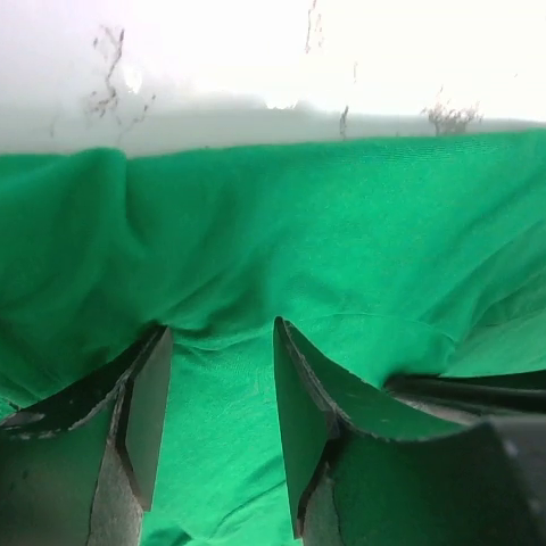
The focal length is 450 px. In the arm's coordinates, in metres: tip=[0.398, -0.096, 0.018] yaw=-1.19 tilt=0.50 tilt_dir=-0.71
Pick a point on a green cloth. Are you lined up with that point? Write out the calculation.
Green cloth: at (415, 255)
Going straight down, the gripper lands at: (215, 326)
Gap right in the image ≈ 0.092 m
Gap up in the image ≈ 0.000 m
Image right, in the arm's axes = (cos(yaw), sin(yaw)) = (cos(-1.19), sin(-1.19)) = (0.372, -0.928)
Image up, in the arm's axes = (-sin(yaw), cos(yaw)) = (0.928, 0.372)
Move = gap right × image right + gap up × image up = 0.092 × (0.372, -0.928) + 0.000 × (0.928, 0.372) = (0.034, -0.085) m
Goal = tip + move = (0.398, -0.096) + (0.034, -0.085) = (0.432, -0.181) m
Length of the move = √(0.034² + (-0.085)²) = 0.092 m
Lined up (within 0.02 m)? 0.092 ≥ 0.02, so no
